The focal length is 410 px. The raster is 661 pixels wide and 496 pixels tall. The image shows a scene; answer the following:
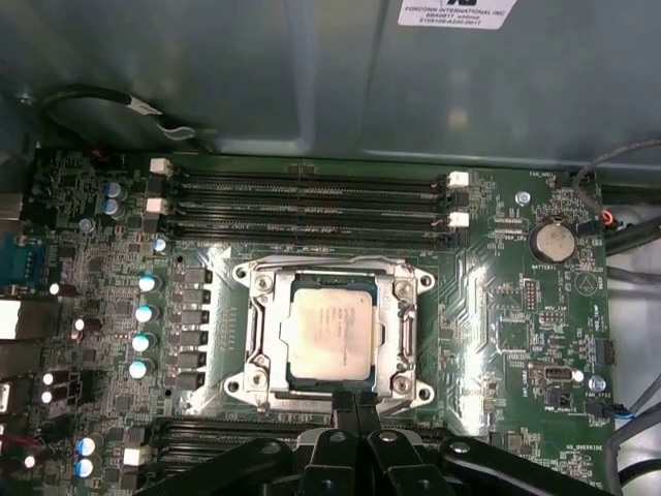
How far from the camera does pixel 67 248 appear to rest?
8.18 inches

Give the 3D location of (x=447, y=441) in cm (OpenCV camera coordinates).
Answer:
(3.3, 5.1, 11.1)

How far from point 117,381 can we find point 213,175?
0.372 feet

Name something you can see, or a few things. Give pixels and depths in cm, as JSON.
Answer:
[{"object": "cpu cover", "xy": [402, 311], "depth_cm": 20.1}, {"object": "coin battery", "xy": [549, 243], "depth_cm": 20.8}]

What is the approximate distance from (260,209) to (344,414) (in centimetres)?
11.5

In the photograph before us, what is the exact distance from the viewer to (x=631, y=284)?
0.227 m

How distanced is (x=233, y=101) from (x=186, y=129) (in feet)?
0.115

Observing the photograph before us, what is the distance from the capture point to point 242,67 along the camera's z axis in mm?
148

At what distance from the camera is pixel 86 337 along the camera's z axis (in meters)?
0.202

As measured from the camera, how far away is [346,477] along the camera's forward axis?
0.286 ft

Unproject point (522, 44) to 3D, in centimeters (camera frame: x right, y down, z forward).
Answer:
(6.0, -6.4, 12.5)

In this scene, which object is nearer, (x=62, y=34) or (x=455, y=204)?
(x=62, y=34)

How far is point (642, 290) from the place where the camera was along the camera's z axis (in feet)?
0.741

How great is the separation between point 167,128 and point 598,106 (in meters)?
0.186

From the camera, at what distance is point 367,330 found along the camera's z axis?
19.8cm

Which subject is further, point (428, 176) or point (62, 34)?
point (428, 176)

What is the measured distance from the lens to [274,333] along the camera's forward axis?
19.8cm
